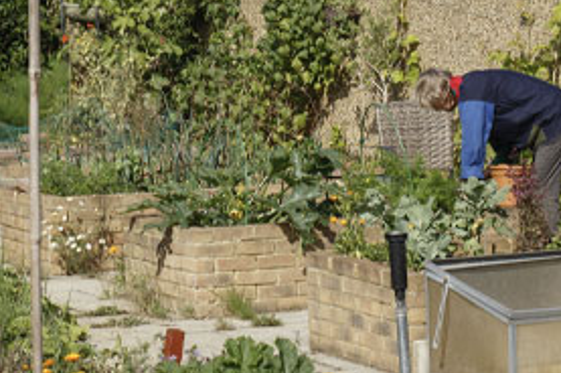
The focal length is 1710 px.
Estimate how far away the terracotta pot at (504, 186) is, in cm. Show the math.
Opposite edges: (506, 164), (506, 209)
Physical size ≈ 28.0 cm
Size in pixels = 209 − 164 = 45 px
Depth = focal length × physical size / size in pixels = 1710 × 28.0 / 45 = 1064.0 cm
